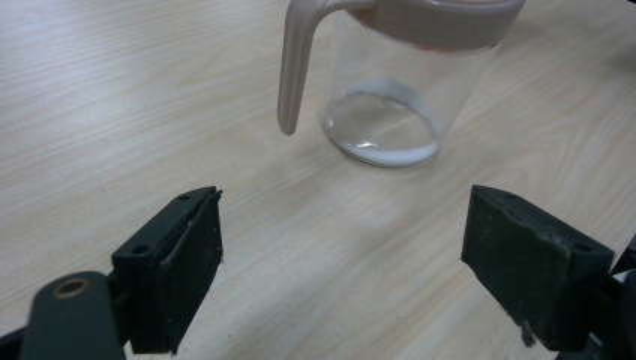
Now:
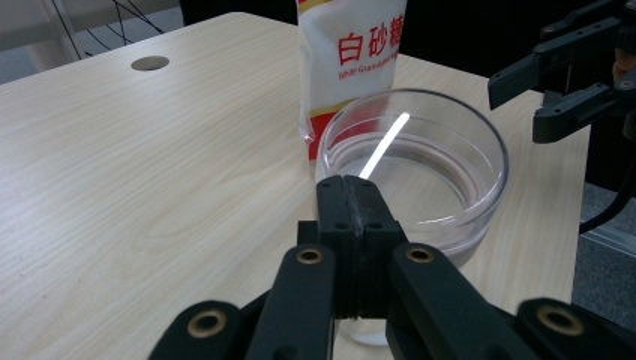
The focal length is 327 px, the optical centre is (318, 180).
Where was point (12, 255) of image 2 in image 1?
[169, 25]
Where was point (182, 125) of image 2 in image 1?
out of view
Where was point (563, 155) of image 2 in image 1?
out of view
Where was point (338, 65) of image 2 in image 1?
out of view
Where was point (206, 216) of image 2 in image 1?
[326, 39]
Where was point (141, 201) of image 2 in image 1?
[270, 16]
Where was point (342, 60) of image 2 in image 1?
out of view
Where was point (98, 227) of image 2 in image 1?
[234, 24]
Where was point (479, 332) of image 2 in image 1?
on the gripper
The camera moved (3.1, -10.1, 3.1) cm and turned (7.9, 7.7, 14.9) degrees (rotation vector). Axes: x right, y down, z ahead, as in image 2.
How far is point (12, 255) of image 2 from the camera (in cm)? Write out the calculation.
Same point in image 1: (169, 25)
Lens distortion: small
Corrected for the turn = (169, 25) rotated by (-7.9, -7.7, -14.9) degrees = (90, 116)
Shift in y = 116 - 255 = -139 px
Pixels from centre = 116 - 180 = -64 px
Depth = (focal length × move down - pixels from centre × move ahead) / shift = (327 × (-10.1) - (-64) × 3.1) / (-139) = (-3302.7 - (-198.4)) / (-139) = -3104.3 / (-139) = 22.3 cm
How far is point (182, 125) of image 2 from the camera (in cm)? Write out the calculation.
Same point in image 1: out of view, so can't triangulate
Depth ≈ 34.1 cm
